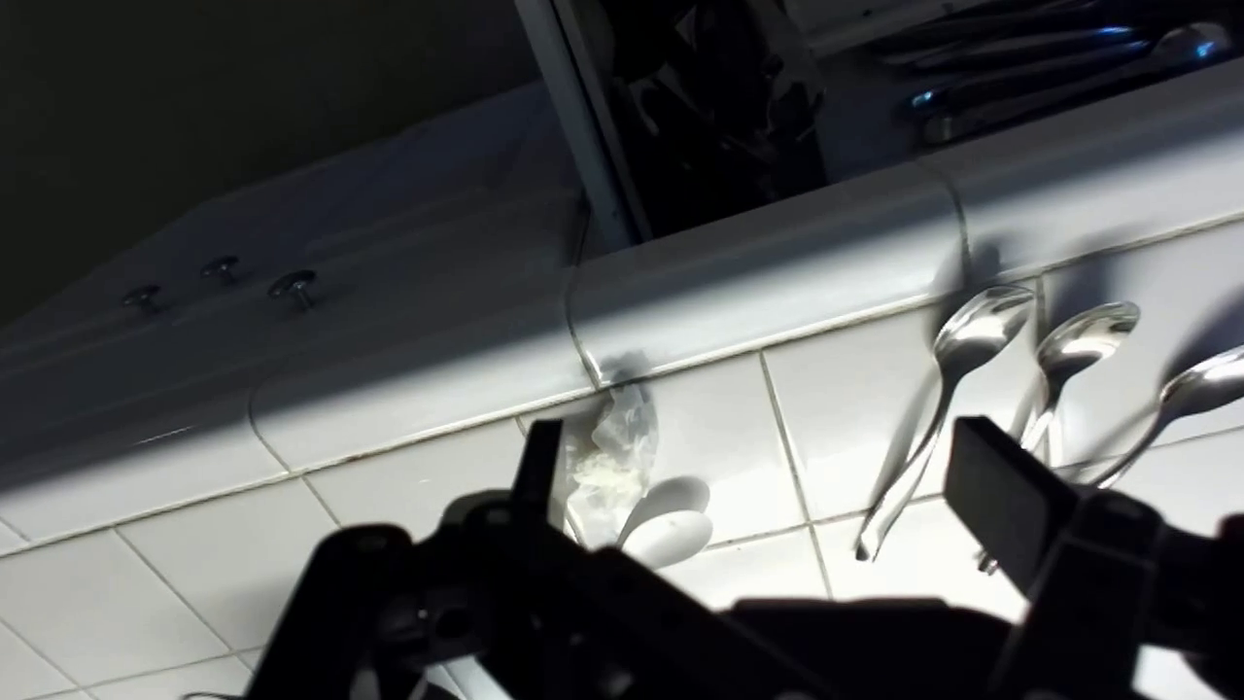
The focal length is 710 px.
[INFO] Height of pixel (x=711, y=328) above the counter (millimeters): 0
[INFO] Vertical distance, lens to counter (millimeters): 256
